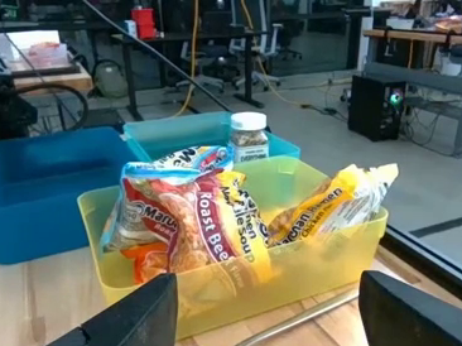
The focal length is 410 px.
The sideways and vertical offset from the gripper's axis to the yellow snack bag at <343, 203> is 7.3 centimeters right and 4.4 centimeters down.
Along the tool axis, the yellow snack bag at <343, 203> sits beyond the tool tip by 21.9 centimeters.
